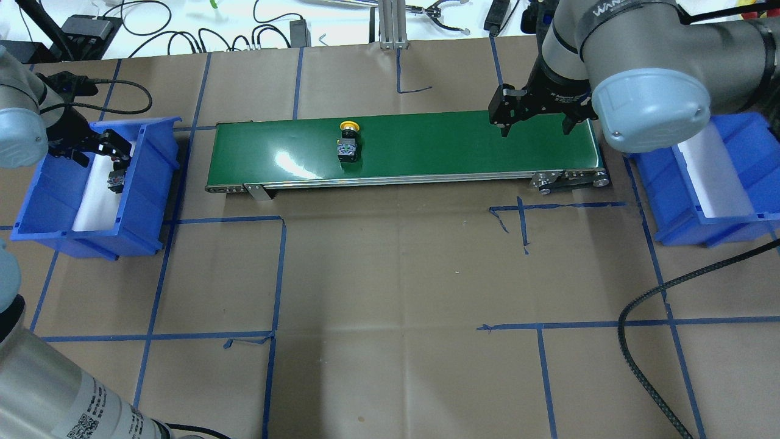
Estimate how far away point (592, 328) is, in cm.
76.8
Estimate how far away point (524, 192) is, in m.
0.891
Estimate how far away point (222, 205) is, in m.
0.913
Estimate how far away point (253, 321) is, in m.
0.805
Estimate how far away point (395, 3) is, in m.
0.946
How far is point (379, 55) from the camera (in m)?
1.063
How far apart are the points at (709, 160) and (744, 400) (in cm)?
45.1
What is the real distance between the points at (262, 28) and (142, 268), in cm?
73.0
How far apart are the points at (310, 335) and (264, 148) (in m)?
0.395
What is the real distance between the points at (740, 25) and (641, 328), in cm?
58.7
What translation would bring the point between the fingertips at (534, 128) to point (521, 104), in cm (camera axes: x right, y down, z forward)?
-4.1, -1.7, -7.2
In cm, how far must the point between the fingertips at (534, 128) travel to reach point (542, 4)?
18.3
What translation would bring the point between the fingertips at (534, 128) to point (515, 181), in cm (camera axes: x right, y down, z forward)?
4.4, 5.7, 25.0
